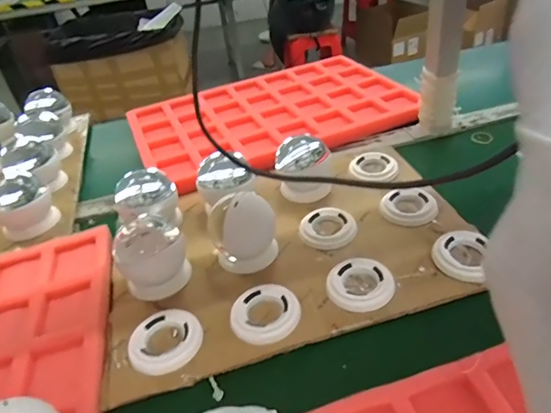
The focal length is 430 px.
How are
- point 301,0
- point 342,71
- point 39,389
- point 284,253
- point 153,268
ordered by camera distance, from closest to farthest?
point 39,389 → point 153,268 → point 284,253 → point 342,71 → point 301,0

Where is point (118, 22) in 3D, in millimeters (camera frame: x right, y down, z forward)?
(-809, -951, 2285)

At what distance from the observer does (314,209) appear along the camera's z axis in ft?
1.916

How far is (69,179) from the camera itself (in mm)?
726

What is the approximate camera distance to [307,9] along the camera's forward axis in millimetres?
2207

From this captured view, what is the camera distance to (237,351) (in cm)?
43.1

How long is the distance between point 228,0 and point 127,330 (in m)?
2.540

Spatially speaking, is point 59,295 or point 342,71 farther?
point 342,71

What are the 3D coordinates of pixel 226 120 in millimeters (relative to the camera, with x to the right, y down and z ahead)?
(-88, -155, 789)

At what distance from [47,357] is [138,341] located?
0.090m

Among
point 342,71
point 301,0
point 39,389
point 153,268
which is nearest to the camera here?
point 39,389

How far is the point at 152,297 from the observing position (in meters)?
0.497

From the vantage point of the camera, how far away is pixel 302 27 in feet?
7.584

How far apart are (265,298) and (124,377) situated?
153mm

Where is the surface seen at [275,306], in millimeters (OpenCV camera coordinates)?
(0, 104, 451)

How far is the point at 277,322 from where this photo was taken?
1.427 feet

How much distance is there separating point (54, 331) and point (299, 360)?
260mm

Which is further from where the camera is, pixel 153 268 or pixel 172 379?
pixel 153 268

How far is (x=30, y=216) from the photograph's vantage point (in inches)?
24.38

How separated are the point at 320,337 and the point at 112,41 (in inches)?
76.13

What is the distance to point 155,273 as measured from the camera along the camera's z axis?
484mm

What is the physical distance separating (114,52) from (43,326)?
181.9 centimetres
